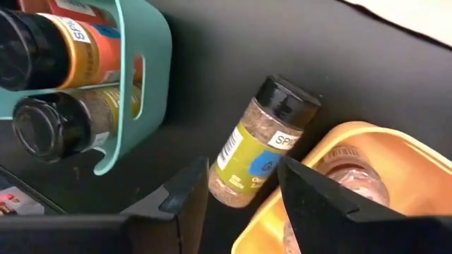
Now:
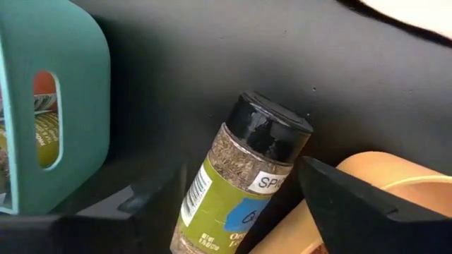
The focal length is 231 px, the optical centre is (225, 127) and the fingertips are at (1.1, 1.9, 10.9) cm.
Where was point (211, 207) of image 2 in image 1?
[240, 156]
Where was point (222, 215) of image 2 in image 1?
[247, 162]
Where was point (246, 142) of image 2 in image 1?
[270, 111]
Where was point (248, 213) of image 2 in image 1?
[266, 162]
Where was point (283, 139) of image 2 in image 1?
[298, 110]
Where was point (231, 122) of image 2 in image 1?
[259, 96]
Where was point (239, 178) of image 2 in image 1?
[263, 136]
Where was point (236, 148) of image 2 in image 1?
[262, 115]
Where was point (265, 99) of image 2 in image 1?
[286, 81]
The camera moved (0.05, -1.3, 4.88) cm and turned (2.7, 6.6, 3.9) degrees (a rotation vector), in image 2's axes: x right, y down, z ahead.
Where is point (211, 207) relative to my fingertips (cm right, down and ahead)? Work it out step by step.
Match in image 1: (240, 156)
Lens distortion: small
Without the rotation = (240, 156) rotated by (-2.7, -6.6, -3.9) degrees = (216, 167)
Shift in y = 167 − 207 = -40 px
Pixels from centre = 167 − 127 = 40 px
Depth = (focal length × move down − pixels from centre × move ahead) ÷ shift = (231 × (-1.3) − 40 × 4.88) ÷ (-40) = (-300.3 − 195.2) ÷ (-40) = -495.5 ÷ (-40) = 12.4 cm
Right of the camera = (x − centre x) × depth ÷ focal length = (211 − 225) × 12.4 ÷ 231 = -0.8 cm
Down from the camera = (y − centre y) × depth ÷ focal length = (207 − 127) × 12.4 ÷ 231 = 4.3 cm
From the fingertips = (right, down, depth) − fingertips = (-0.8, 4.3, 12.4) − (1.1, 1.9, 10.9) = (-1.9, 2.4, 1.5) cm
Would closing now pinch that exact spot? no
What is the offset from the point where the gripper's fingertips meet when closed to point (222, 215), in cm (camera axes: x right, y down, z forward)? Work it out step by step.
Match in image 1: (247, 162)
Lens distortion: small
Without the rotation = (247, 162) rotated by (-2.7, -6.6, -3.9) degrees = (223, 172)
Shift in y = 172 − 215 = -43 px
Pixels from centre = 172 − 127 = 45 px
Depth = (focal length × move down − pixels from centre × move ahead) ÷ shift = (231 × (-1.3) − 45 × 4.88) ÷ (-43) = (-300.3 − 219.6) ÷ (-43) = -519.9 ÷ (-43) = 12.1 cm
Right of the camera = (x − centre x) × depth ÷ focal length = (222 − 225) × 12.1 ÷ 231 = -0.2 cm
Down from the camera = (y − centre y) × depth ÷ focal length = (215 − 127) × 12.1 ÷ 231 = 4.6 cm
From the fingertips = (right, down, depth) − fingertips = (-0.2, 4.6, 12.1) − (1.1, 1.9, 10.9) = (-1.3, 2.7, 1.2) cm
Would closing now pinch that exact spot? no
